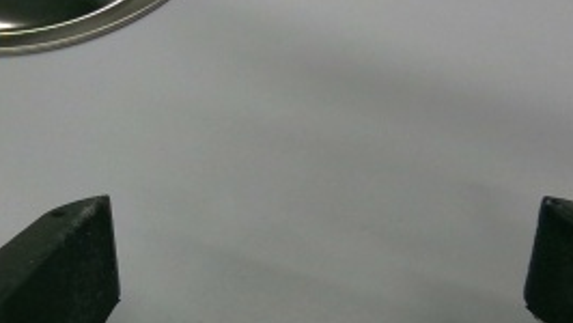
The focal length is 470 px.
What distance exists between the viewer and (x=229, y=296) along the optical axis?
0.374ft

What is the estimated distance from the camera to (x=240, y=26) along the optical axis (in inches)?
6.48

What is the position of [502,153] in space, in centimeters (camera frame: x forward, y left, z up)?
(13.5, -6.2, 0.2)

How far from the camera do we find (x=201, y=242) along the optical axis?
0.122 meters

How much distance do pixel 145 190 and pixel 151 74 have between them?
4.4 centimetres

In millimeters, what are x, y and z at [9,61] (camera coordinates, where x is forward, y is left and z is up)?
(158, 94, 34)

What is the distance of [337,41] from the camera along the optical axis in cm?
16.0

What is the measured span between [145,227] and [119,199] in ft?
0.040

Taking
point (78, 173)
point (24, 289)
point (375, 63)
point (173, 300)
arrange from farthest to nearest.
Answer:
point (375, 63) → point (78, 173) → point (173, 300) → point (24, 289)

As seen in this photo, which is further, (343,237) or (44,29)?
(44,29)

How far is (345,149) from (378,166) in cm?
1.1

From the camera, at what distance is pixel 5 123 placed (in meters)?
0.144

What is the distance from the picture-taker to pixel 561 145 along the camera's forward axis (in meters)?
0.137

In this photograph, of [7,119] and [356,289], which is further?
[7,119]

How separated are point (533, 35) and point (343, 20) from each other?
0.210 ft

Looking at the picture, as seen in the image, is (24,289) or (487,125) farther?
(487,125)

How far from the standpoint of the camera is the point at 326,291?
114 mm

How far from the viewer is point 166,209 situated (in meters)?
0.127

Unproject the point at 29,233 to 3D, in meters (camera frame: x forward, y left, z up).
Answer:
(0.067, 0.038, -0.011)

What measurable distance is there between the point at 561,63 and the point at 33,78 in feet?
0.566

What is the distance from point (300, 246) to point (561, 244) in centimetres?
6.1

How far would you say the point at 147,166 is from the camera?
134 mm

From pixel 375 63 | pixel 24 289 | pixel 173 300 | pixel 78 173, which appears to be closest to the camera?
pixel 24 289
